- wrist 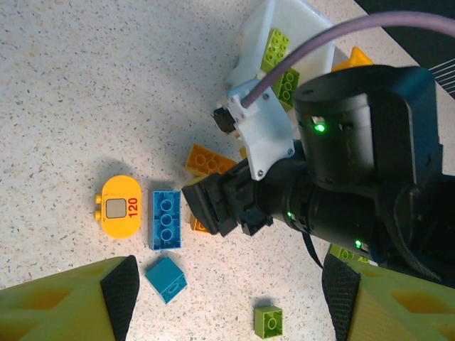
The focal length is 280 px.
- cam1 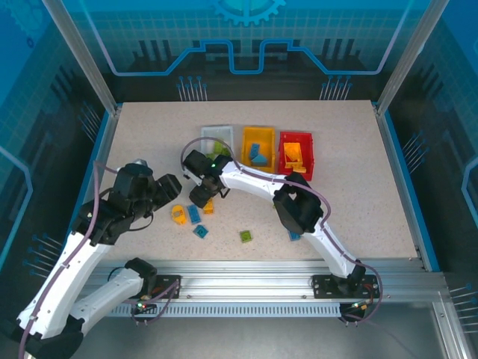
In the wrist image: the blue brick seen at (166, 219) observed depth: 308mm
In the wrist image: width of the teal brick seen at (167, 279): 32mm
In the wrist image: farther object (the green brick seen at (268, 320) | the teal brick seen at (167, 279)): the green brick
